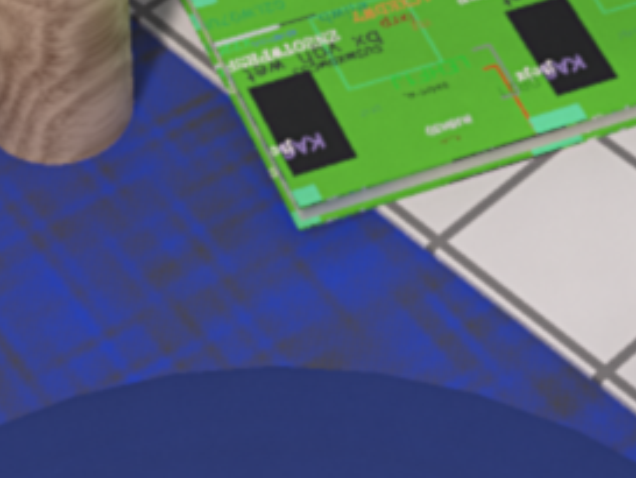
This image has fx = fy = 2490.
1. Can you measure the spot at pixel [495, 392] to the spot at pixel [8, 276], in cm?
The distance separating the spot at pixel [495, 392] and the spot at pixel [8, 276] is roughly 12.1 cm.
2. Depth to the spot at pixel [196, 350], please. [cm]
Along the camera's viewing axis, the spot at pixel [196, 350] is 59.3 cm out.
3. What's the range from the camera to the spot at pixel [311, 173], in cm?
In camera coordinates, the spot at pixel [311, 173] has a depth of 61.2 cm.
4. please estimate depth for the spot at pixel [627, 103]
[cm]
From the look of it, the spot at pixel [627, 103] is 62.9 cm from the camera.
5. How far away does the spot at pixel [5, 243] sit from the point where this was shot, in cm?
The z-distance from the camera to the spot at pixel [5, 243] is 61.1 cm.
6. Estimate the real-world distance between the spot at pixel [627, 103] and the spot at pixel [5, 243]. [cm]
A string stretched from the spot at pixel [627, 103] to the spot at pixel [5, 243] would measure 15.9 cm.
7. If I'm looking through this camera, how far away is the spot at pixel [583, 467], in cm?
The distance between the lens and the spot at pixel [583, 467] is 55.2 cm.
